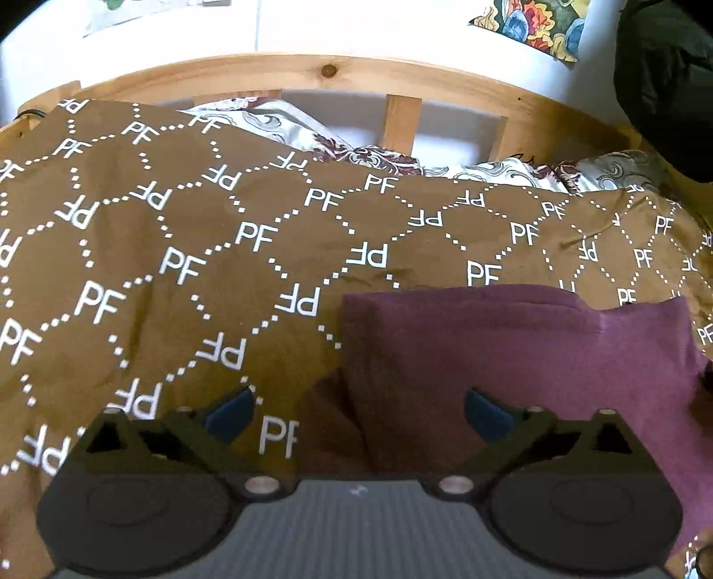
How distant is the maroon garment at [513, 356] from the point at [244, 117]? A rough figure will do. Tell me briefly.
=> That's roughly 0.38m.
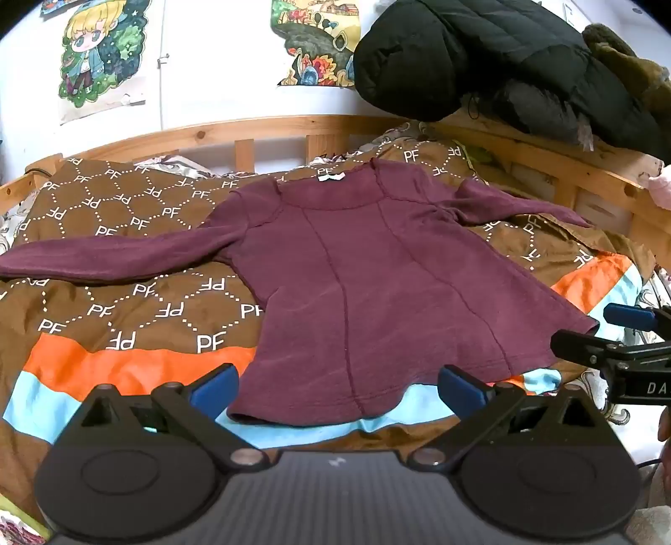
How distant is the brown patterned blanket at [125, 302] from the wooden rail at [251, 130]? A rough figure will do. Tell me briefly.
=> That's roughly 0.53m.
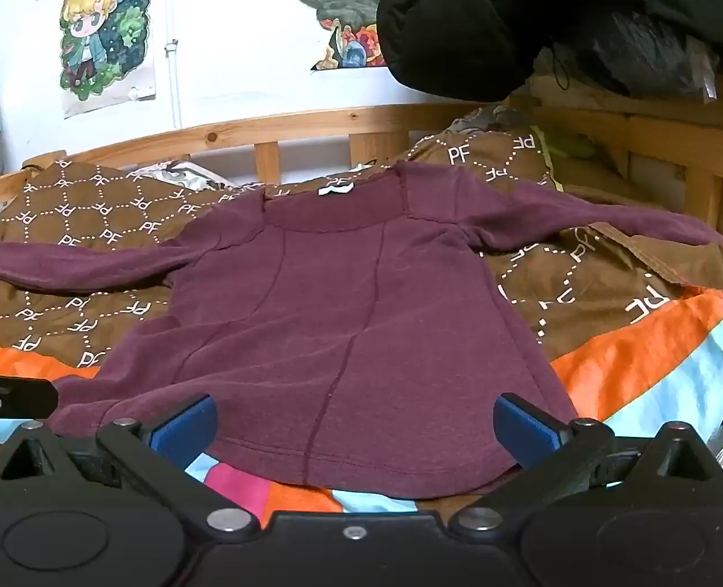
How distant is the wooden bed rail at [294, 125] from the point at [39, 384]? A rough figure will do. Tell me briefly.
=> That's roughly 0.73m.
